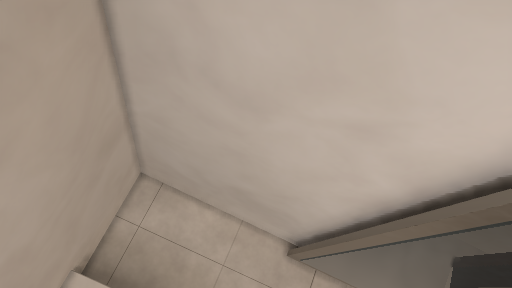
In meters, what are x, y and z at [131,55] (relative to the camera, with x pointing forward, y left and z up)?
(1.139, 0.384, 0.273)

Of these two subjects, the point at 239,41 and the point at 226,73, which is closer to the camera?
the point at 239,41

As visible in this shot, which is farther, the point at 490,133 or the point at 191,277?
the point at 191,277

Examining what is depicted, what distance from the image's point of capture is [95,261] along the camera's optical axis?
217.4cm

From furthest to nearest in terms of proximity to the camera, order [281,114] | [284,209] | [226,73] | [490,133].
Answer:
1. [284,209]
2. [281,114]
3. [226,73]
4. [490,133]

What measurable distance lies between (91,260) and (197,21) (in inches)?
71.72

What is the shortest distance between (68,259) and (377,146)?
5.012 ft

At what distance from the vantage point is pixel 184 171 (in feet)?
6.573

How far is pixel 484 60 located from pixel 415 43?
120mm

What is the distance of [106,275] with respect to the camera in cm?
216.2

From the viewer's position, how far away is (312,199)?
1601mm

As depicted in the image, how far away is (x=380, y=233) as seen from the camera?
4.486ft

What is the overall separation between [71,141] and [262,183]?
81.6cm

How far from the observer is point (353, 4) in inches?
26.13

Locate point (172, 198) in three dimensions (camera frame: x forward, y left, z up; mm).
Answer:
(2400, 543, -354)

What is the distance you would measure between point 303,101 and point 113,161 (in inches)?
42.99

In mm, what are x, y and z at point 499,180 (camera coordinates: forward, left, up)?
(947, -625, -94)

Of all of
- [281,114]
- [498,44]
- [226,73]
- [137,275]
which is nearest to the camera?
[498,44]

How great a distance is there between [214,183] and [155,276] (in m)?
0.739

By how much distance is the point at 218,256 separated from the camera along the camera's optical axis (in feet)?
7.671

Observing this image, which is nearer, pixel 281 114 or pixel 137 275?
pixel 281 114

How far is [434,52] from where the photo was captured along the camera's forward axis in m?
0.684

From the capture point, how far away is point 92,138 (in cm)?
133.5
